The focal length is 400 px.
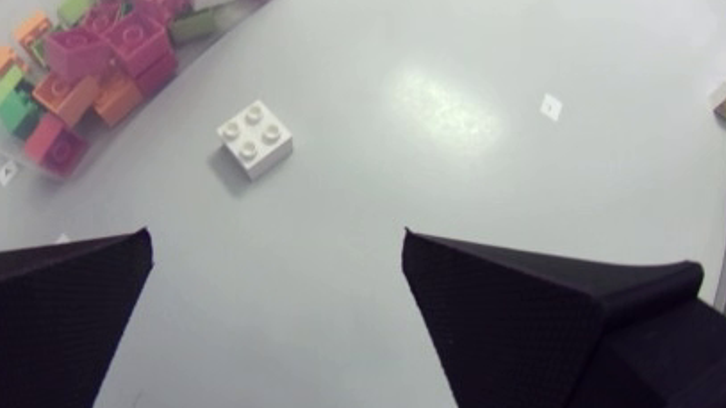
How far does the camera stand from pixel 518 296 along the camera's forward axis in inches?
2.54

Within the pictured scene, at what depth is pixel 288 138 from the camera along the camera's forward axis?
0.217m

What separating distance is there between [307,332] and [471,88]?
0.607 feet

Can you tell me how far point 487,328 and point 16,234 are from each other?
0.278m

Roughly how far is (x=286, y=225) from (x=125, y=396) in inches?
5.43

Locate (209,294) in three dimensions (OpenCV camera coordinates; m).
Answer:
(-0.081, 0.052, 0.206)

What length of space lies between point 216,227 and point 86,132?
0.098 metres

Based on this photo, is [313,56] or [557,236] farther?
[313,56]

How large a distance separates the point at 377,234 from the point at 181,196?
0.378ft

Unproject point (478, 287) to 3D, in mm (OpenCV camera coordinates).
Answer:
(23, 17, 77)

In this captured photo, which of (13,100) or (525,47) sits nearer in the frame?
(13,100)

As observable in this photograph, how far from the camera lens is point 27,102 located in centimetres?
14.0

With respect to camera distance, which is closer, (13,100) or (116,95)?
(13,100)

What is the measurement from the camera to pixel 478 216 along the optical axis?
235 millimetres

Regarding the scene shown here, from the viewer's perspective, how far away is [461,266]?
0.084 metres

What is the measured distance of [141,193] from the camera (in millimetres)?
217

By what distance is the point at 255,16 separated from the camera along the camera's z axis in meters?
0.263

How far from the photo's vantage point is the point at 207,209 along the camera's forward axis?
0.219 meters

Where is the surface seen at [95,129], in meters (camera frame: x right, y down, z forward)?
(-0.158, -0.041, 0.200)

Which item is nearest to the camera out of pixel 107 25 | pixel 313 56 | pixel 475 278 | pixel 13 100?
pixel 475 278

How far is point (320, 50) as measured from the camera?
0.847ft

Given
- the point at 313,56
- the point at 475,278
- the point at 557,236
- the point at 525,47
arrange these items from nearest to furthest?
the point at 475,278 < the point at 557,236 < the point at 313,56 < the point at 525,47

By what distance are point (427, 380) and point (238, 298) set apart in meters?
0.112
